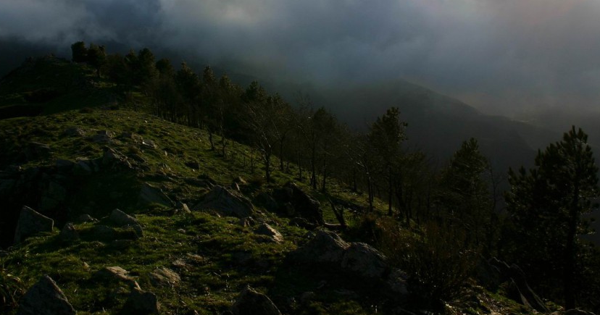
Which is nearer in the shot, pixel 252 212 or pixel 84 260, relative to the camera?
pixel 84 260

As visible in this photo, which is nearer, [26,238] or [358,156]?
[26,238]

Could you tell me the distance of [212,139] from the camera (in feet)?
223

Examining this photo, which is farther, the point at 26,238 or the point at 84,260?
the point at 26,238

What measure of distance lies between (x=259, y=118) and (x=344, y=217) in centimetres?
1868

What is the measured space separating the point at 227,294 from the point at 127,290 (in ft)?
11.4

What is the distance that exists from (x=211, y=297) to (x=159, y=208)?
1254 centimetres

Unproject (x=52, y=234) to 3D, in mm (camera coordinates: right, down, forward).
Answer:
(-11823, 3702, 18881)

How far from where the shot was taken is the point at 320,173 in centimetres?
7549

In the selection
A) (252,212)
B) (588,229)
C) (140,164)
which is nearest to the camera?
(252,212)

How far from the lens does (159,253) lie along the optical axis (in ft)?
56.4

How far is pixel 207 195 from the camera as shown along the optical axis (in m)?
27.5

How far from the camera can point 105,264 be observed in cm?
1547

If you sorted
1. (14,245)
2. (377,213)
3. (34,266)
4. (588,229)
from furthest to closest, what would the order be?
(377,213) > (588,229) > (14,245) > (34,266)

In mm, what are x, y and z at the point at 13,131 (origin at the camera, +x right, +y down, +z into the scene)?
(-32195, -2942, 44296)

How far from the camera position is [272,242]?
67.1 ft

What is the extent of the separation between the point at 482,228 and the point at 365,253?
45336 millimetres

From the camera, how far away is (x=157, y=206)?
25964mm

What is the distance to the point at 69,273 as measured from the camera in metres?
14.1

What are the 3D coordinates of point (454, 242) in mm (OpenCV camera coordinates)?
(5892, 3280, 16656)

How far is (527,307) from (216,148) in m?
43.9

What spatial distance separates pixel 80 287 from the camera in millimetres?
13212

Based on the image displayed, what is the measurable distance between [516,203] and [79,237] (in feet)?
150
